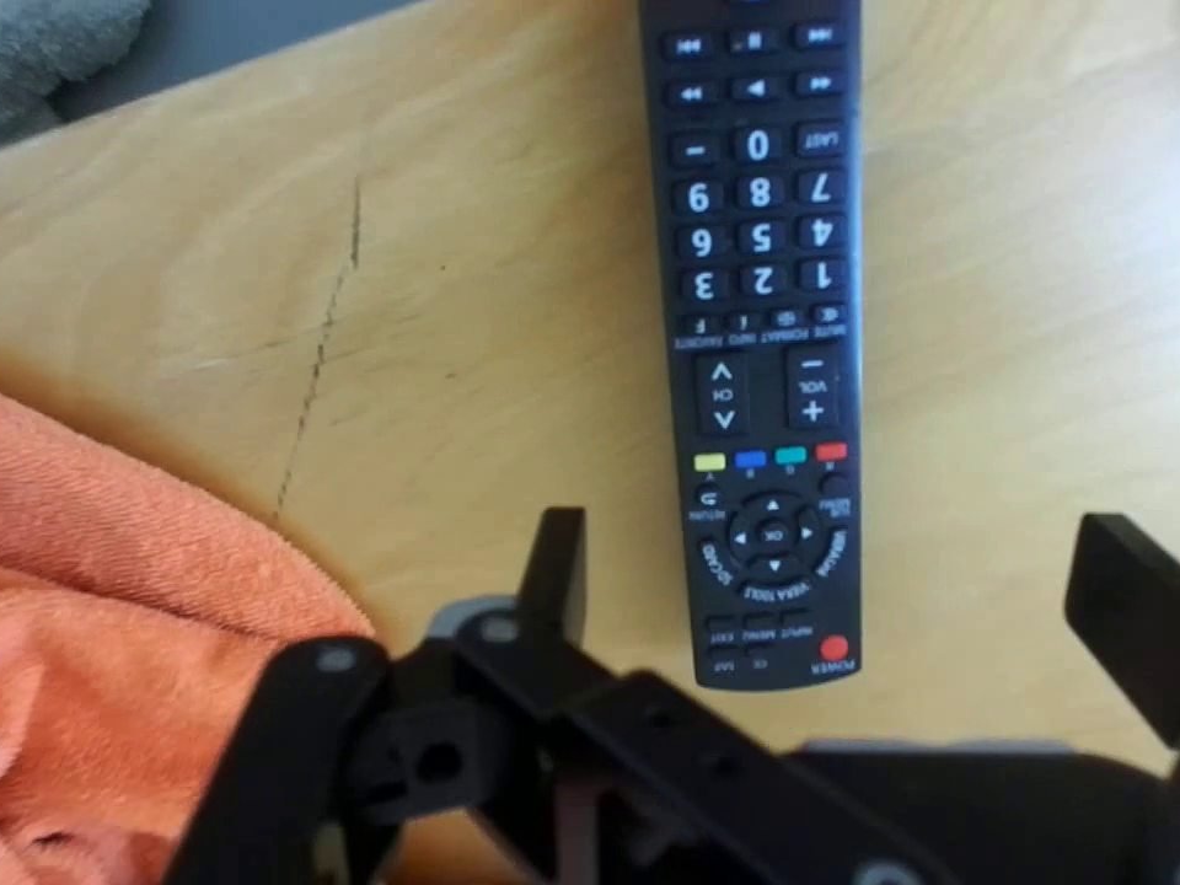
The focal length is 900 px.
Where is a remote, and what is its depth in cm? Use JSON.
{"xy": [752, 59], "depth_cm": 20.3}
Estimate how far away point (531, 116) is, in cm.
23.1
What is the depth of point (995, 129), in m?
0.235
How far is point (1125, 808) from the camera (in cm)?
8.7
